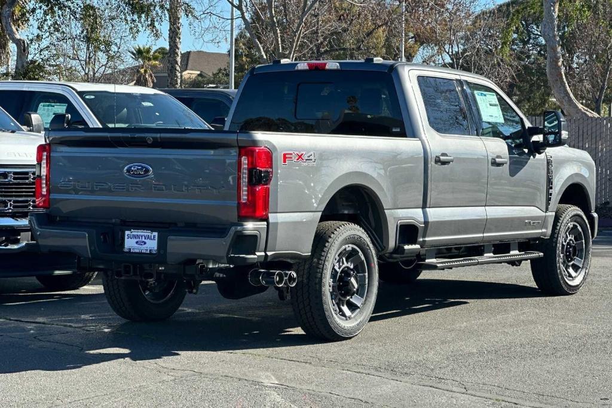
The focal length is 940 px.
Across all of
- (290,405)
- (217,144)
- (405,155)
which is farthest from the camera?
(405,155)

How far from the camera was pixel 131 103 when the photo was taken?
11.1 m

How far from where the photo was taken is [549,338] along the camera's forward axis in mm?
7258

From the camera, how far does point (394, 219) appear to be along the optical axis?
742 centimetres

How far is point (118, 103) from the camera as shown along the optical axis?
36.2 feet

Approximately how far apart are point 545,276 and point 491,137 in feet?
5.31

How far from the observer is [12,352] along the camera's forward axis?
6602 millimetres

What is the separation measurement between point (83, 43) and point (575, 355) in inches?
1503

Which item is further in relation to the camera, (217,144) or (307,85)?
(307,85)

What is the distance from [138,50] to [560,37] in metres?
26.3

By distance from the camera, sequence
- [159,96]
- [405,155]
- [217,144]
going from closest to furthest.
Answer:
[217,144] < [405,155] < [159,96]

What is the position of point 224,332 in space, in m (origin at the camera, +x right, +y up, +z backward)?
(-0.65, -1.03, -7.45)

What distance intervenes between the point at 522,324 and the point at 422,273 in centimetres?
350

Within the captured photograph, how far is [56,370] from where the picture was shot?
607 cm

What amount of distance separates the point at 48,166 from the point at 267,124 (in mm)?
2183

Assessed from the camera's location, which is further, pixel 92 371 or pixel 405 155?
pixel 405 155

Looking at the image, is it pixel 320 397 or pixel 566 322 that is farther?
pixel 566 322

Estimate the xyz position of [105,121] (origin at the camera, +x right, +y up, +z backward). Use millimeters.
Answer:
(-2295, 940, -10703)

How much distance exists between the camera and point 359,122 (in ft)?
26.3

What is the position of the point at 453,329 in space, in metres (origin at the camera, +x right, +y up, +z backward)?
(1.20, -1.02, -7.57)

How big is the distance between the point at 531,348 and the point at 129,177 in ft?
10.4

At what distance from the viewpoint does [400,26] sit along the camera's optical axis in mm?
23391

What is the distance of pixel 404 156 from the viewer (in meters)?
7.48
